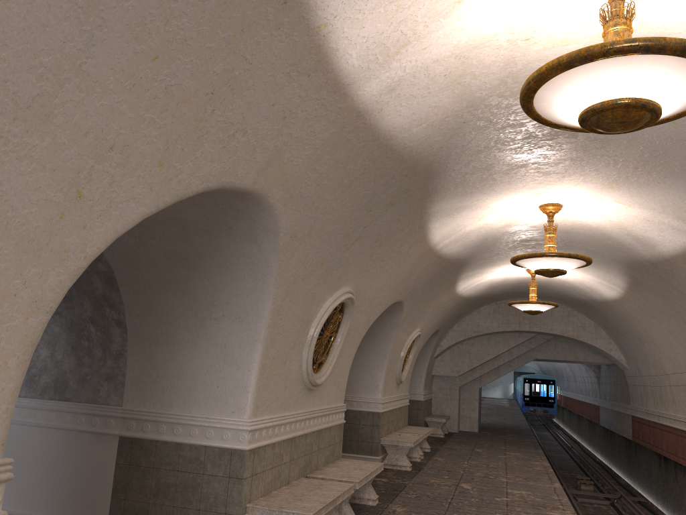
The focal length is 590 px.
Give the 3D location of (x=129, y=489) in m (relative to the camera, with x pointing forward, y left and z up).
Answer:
(5.39, 1.94, -2.11)

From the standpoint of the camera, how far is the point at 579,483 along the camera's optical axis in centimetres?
1636

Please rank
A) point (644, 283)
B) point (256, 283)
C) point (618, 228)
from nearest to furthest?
point (256, 283) < point (618, 228) < point (644, 283)

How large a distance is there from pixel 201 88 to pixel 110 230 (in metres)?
0.84

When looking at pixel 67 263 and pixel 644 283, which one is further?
pixel 644 283

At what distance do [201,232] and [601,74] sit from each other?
316cm

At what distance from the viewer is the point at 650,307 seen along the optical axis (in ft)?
36.1

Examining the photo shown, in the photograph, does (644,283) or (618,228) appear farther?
(644,283)

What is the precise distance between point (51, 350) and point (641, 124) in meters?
5.46

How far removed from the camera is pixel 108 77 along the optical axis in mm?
2486

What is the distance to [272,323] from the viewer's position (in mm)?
5332

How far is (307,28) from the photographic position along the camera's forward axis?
3.11m

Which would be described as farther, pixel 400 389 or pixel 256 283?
pixel 400 389

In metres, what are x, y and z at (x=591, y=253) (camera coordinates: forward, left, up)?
(10.03, -4.19, 0.07)

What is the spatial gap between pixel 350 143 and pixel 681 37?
2288 millimetres

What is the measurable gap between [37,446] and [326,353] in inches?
128

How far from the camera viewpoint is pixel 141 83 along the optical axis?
8.67 feet

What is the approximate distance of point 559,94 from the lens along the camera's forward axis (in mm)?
3086

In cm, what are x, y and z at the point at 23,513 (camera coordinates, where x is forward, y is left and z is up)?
(560, 302, -242)

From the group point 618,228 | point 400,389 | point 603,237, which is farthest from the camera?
point 400,389

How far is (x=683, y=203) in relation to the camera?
21.2 ft

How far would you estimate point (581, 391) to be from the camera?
26.8 metres

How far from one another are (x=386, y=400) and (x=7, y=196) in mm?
9672
